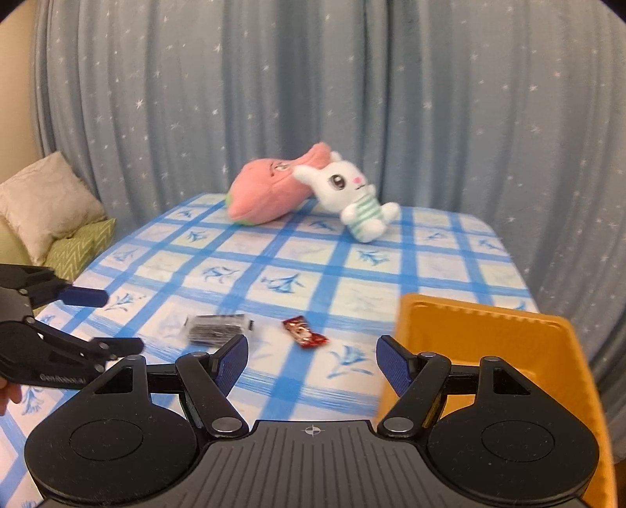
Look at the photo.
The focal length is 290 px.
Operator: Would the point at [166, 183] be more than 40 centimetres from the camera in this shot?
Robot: Yes.
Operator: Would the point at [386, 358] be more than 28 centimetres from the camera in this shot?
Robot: No.
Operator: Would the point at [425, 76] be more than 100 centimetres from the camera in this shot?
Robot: No.
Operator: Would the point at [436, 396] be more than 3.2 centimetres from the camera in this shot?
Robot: Yes.
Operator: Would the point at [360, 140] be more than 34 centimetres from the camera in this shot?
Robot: Yes.
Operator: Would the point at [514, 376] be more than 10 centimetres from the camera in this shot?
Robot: No.
